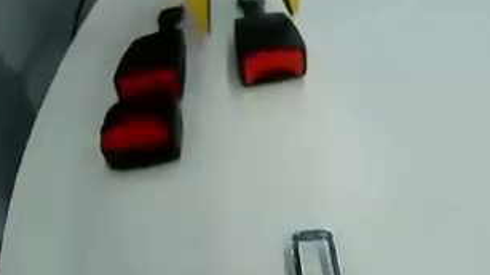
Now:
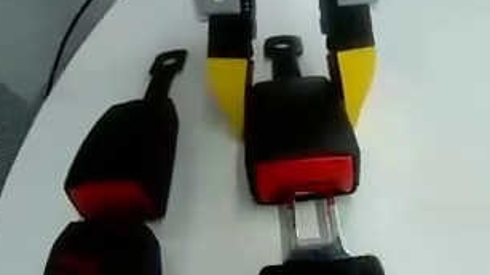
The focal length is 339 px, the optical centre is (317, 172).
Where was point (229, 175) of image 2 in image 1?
[225, 75]
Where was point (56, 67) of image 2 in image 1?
[70, 29]
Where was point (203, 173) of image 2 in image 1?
[207, 76]
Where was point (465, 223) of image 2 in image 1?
[387, 97]
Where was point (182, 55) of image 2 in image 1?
[182, 9]
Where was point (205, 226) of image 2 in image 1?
[211, 103]
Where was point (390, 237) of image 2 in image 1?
[334, 103]
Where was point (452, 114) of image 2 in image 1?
[382, 38]
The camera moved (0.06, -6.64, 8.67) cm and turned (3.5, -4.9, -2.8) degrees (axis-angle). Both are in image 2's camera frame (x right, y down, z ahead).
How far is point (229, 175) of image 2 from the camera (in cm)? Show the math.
Same point in image 1: (225, 75)
Lens distortion: too large to triangulate
Estimated depth ≈ 18.2 cm
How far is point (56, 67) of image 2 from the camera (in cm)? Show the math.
Same point in image 1: (70, 29)
Lens distortion: too large to triangulate
Estimated depth ≈ 27.4 cm
